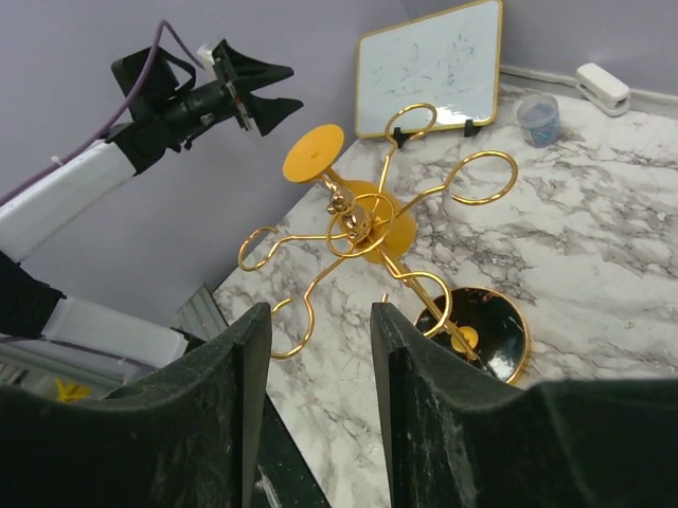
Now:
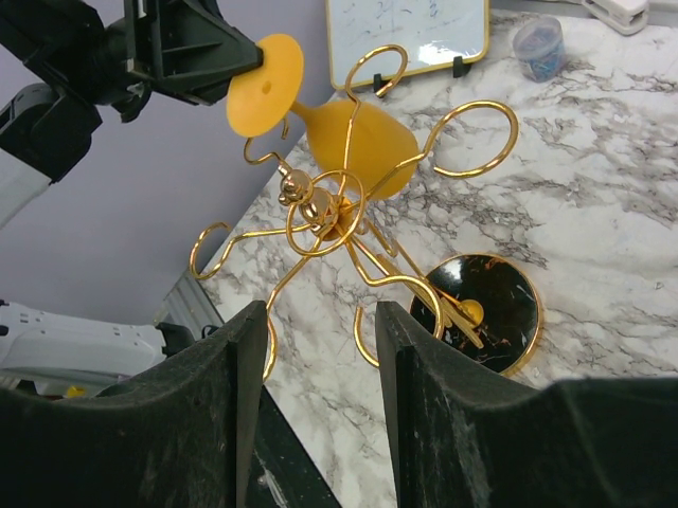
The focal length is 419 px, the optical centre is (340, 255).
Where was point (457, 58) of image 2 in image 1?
[468, 121]
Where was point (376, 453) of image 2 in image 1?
[371, 462]
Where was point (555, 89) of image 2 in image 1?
[551, 154]
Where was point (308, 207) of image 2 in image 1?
[349, 218]
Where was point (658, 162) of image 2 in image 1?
[634, 222]
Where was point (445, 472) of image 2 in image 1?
on the gripper
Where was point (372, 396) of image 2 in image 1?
[370, 410]
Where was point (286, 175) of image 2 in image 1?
[335, 190]
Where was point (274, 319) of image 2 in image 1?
[284, 335]
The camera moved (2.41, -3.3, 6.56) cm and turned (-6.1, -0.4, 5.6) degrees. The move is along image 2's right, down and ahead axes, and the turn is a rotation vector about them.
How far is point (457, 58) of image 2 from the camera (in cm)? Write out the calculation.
In image 1: (468, 121)
Lens distortion: small
With the camera's turn undone = (468, 121) rotated by (6.1, 0.4, -5.6) degrees = (460, 57)
Parallax in x = 460 - 457 = 3 px, too small to triangulate
Depth by eye ~ 61.8 cm
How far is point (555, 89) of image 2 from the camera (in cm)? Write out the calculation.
In image 1: (551, 154)
Lens distortion: small
With the camera's turn undone = (551, 154) rotated by (6.1, 0.4, -5.6) degrees = (549, 84)
Parallax in x = 549 - 555 = -6 px, too small to triangulate
Depth by eye ~ 54.7 cm
